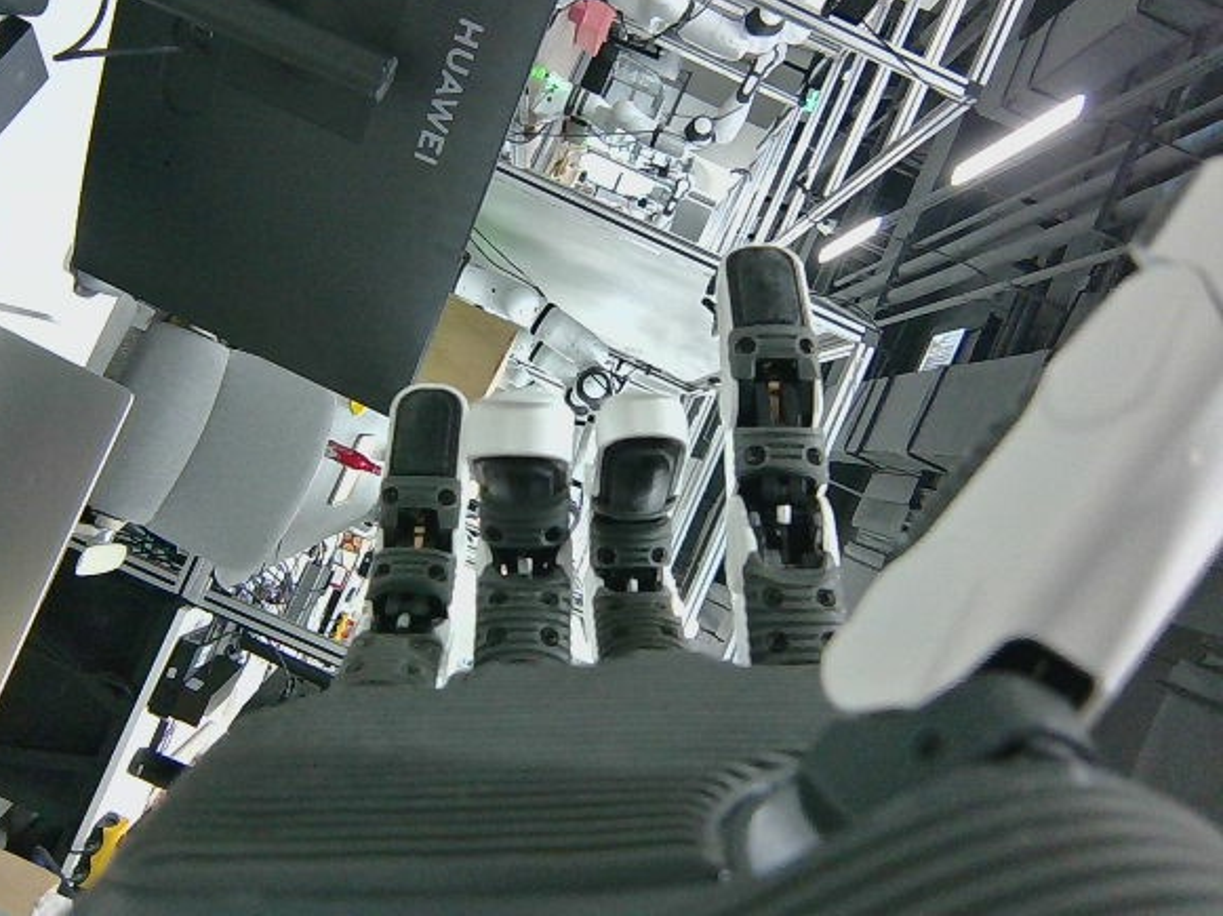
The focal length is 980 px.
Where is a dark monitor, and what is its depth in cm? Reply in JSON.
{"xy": [285, 211], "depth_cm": 77.9}
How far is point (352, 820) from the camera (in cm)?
8.6
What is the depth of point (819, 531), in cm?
17.6
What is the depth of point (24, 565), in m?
0.795
